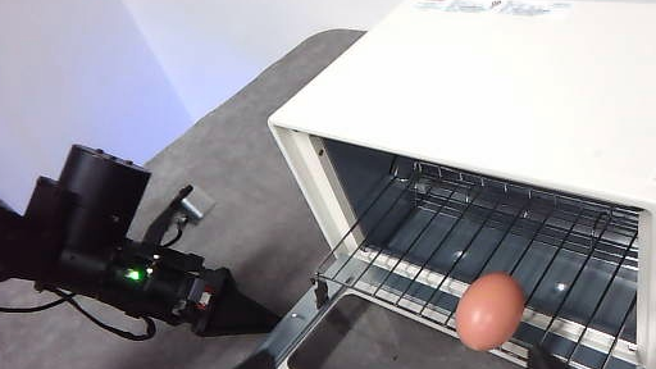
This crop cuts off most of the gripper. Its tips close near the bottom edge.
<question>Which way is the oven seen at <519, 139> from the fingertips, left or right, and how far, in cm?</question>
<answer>right: 7.2 cm</answer>
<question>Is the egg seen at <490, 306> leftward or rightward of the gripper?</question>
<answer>right</answer>
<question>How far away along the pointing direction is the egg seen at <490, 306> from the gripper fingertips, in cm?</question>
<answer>24.7 cm</answer>
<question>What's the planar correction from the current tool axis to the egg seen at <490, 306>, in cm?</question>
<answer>right: 6.2 cm / down: 12.3 cm</answer>
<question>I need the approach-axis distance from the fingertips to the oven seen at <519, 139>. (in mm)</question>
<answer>240 mm</answer>
